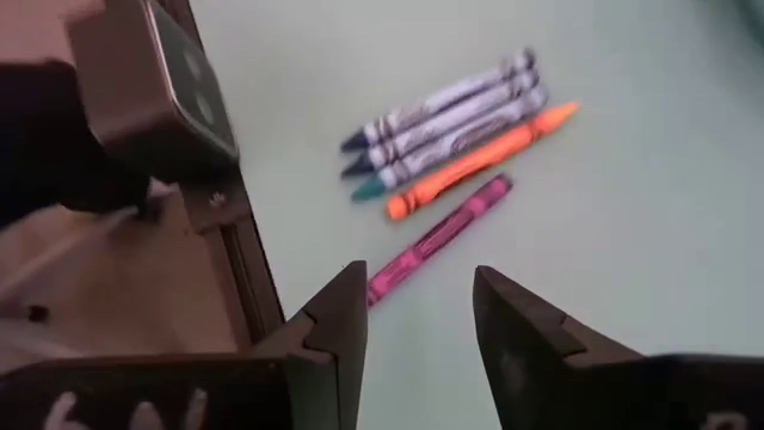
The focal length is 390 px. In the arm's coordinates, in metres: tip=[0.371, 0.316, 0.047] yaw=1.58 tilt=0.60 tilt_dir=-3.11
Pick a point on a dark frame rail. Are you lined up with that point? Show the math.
Dark frame rail: at (244, 275)
Going straight down, the gripper lands at: (420, 288)
Offset right in the picture ≈ -0.066 m
Offset up in the picture ≈ 0.005 m
Picture right, in the arm's axes = (cos(yaw), sin(yaw)) = (cos(1.58), sin(1.58)) = (-0.009, 1.000)
Picture up, in the arm's axes = (-sin(yaw), cos(yaw)) = (-1.000, -0.009)
Move = offset right * picture right + offset up * picture up = -0.066 * (-0.009, 1.000) + 0.005 * (-1.000, -0.009) = (-0.004, -0.066) m
Target = tip + move = (0.371, 0.316) + (-0.004, -0.066) = (0.367, 0.250) m
Length of the move = sqrt((-0.004)^2 + (-0.066)^2) = 0.066 m
Lined up (within 0.02 m)? 0.066 >= 0.02, so no
